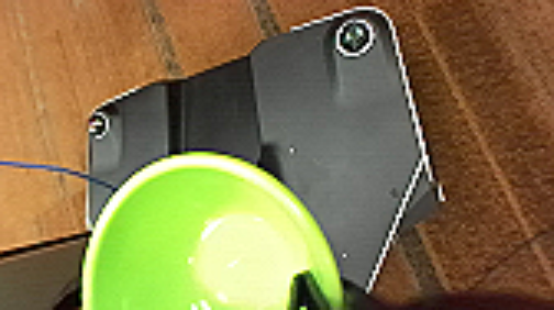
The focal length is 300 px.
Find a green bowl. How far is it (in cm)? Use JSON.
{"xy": [206, 239], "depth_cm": 17.1}
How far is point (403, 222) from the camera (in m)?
0.391
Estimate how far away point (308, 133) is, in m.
0.452
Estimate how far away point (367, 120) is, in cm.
42.2
